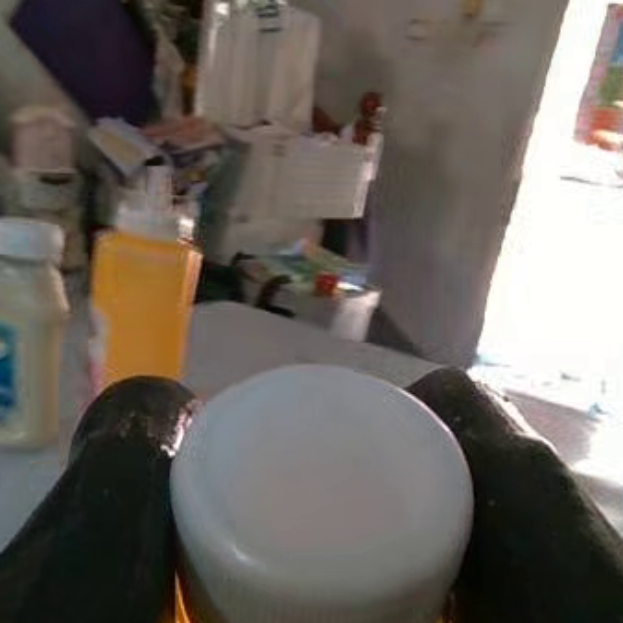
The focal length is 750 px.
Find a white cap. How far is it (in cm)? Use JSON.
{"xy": [323, 491], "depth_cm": 6.6}
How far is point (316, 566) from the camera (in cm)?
6.1
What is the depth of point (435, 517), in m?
0.065
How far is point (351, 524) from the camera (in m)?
0.064
